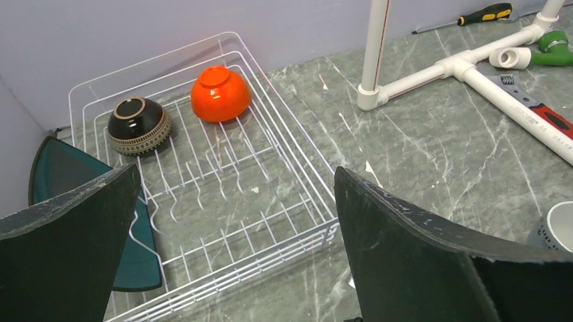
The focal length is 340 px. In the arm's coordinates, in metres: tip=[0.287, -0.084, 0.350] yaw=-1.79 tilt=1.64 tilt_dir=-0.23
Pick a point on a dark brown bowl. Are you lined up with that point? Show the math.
Dark brown bowl: pixel (139, 122)
Going straight down, the gripper lands: below the image
Error right in the image ~ -0.212 m
Error up in the image ~ 0.303 m
Image right, in the arm's axes = (cos(yaw), sin(yaw)) = (cos(-1.79), sin(-1.79)) = (-0.217, -0.976)
Image up, in the arm's axes = (-sin(yaw), cos(yaw)) = (0.976, -0.217)
Move = error right * image right + error up * image up = -0.212 * (-0.217, -0.976) + 0.303 * (0.976, -0.217) = (0.342, 0.141) m
Target = tip + move = (0.287, -0.084) + (0.342, 0.141) = (0.629, 0.057) m
Distance to move = sqrt(0.342**2 + 0.141**2) = 0.370 m
Lined up (within 0.02 m)? 0.370 >= 0.02, so no
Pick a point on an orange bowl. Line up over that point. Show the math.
Orange bowl: pixel (221, 93)
Going straight down, the gripper lands: below the image
Error right in the image ~ -0.079 m
Error up in the image ~ 0.356 m
Image right, in the arm's axes = (cos(yaw), sin(yaw)) = (cos(-1.79), sin(-1.79)) = (-0.217, -0.976)
Image up, in the arm's axes = (-sin(yaw), cos(yaw)) = (0.976, -0.217)
Move = error right * image right + error up * image up = -0.079 * (-0.217, -0.976) + 0.356 * (0.976, -0.217) = (0.365, 0.000) m
Target = tip + move = (0.287, -0.084) + (0.365, 0.000) = (0.652, -0.084) m
Distance to move = sqrt(0.365**2 + 0.000**2) = 0.365 m
Lined up already (within 0.02 m)? 0.365 >= 0.02, so no
